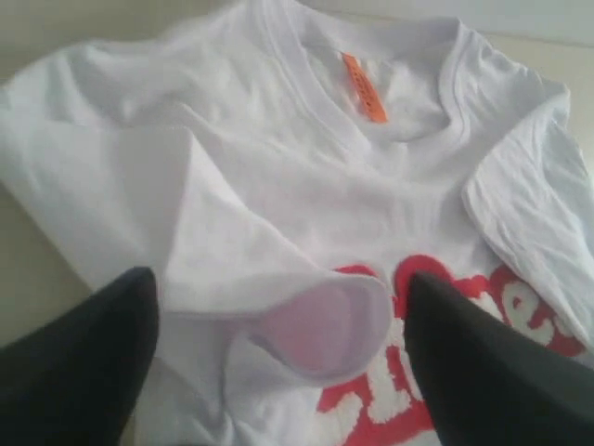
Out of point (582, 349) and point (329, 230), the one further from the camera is point (582, 349).
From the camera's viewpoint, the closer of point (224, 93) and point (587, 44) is point (224, 93).
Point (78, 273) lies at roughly 7 inches from the camera.
